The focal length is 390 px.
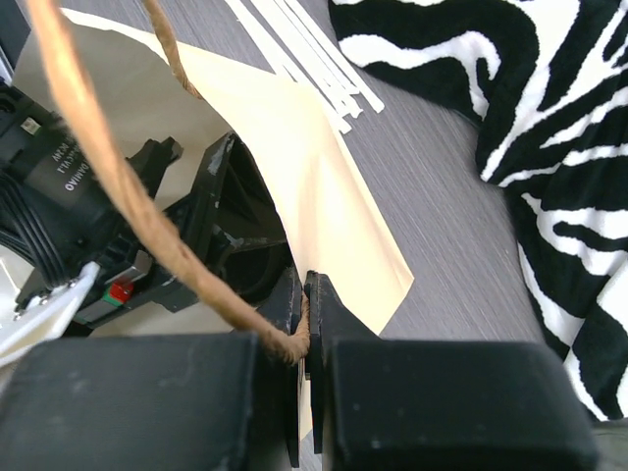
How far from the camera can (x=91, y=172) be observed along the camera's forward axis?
6.32 inches

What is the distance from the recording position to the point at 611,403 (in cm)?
39.8

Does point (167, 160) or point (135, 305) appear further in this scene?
point (167, 160)

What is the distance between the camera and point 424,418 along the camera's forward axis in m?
0.03

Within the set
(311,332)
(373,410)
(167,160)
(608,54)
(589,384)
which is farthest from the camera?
(589,384)

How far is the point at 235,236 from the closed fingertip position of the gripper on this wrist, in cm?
6.0

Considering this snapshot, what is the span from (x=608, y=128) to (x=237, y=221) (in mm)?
366

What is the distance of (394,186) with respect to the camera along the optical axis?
1.538 feet

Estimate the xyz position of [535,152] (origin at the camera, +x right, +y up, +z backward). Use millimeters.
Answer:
(234, 88, -406)

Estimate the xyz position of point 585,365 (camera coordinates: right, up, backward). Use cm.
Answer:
(28.5, -13.8, -40.1)

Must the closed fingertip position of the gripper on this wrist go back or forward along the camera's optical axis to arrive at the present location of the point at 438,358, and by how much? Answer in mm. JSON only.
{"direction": "back", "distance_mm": 116}

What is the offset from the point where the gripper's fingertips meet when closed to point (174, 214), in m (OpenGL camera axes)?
(-0.060, 0.027, -0.021)

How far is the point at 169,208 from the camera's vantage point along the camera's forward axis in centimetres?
17.8

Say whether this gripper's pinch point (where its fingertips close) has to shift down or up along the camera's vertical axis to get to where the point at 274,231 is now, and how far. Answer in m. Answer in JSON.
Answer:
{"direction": "up", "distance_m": 0.021}

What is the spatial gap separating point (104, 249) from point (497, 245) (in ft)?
1.49

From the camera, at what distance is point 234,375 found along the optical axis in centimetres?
3.5

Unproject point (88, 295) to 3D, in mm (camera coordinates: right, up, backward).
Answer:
(-89, -24, -149)

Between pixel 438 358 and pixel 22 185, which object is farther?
pixel 22 185

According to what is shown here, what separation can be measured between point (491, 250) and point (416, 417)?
1.618 ft

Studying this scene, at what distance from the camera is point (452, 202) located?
478 mm

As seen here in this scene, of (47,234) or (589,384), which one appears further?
(589,384)

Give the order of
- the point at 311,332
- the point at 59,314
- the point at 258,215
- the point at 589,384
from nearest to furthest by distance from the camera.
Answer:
the point at 311,332, the point at 59,314, the point at 258,215, the point at 589,384

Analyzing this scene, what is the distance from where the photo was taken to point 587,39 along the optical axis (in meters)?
0.36

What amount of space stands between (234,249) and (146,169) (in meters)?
0.06

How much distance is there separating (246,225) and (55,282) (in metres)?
0.10

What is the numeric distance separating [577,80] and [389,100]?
20.2 cm

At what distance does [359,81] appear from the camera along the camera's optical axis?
1.578 feet
